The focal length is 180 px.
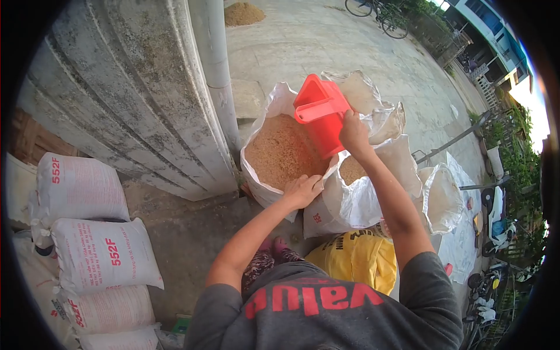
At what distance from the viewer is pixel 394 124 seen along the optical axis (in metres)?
0.742

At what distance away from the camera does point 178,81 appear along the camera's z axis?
22.8 centimetres

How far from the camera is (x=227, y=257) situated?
0.324 metres

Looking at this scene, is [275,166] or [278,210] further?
[275,166]

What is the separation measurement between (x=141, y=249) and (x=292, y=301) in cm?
119.6

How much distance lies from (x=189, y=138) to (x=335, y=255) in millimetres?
986

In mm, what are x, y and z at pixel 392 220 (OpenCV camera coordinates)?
(231, 86, 314)

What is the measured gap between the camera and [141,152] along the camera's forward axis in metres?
0.362

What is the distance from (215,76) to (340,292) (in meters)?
0.488

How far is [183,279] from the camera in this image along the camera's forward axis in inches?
42.44

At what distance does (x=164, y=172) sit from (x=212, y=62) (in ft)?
1.412

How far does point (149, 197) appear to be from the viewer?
3.678ft

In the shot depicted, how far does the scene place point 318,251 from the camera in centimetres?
118.0

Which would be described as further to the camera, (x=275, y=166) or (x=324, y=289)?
(x=275, y=166)

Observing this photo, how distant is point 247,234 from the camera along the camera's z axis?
1.181 feet

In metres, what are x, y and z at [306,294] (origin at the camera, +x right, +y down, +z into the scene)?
(0.040, 0.181, 0.235)

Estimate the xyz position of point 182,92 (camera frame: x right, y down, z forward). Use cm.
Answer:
(-17.4, -15.4, 25.5)

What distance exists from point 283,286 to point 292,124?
24.60 inches

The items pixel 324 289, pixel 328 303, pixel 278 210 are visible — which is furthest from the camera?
pixel 278 210

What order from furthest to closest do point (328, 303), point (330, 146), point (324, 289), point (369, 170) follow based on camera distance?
1. point (330, 146)
2. point (369, 170)
3. point (324, 289)
4. point (328, 303)

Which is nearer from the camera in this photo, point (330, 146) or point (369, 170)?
point (369, 170)

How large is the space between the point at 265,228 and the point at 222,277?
14.4 cm

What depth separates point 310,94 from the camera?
0.507m
